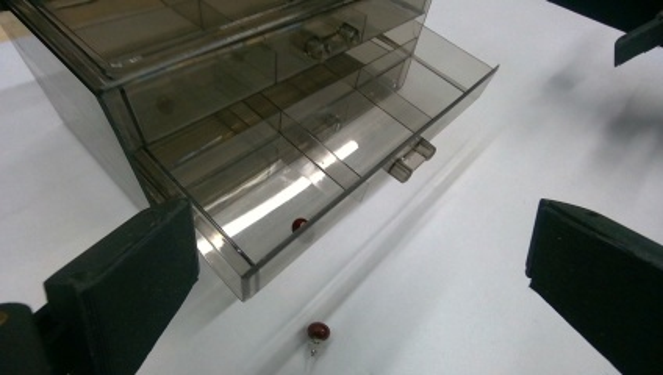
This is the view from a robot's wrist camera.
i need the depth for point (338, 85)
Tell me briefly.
In camera coordinates, point (338, 85) has a depth of 232 mm.

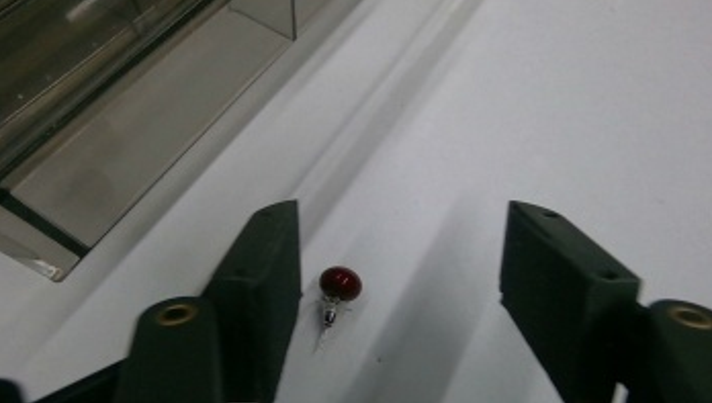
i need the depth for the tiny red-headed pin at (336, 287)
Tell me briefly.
In camera coordinates, the tiny red-headed pin at (336, 287) has a depth of 122 mm.

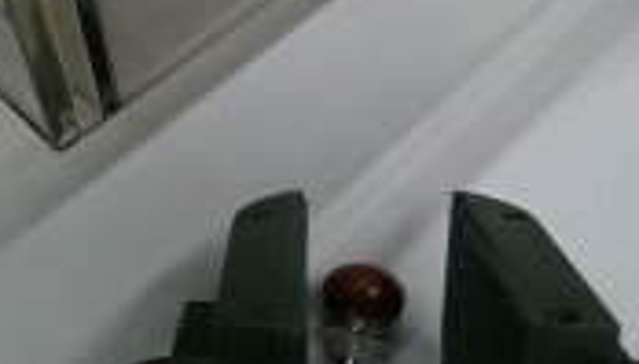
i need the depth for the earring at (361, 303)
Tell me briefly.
In camera coordinates, the earring at (361, 303) has a depth of 107 mm.

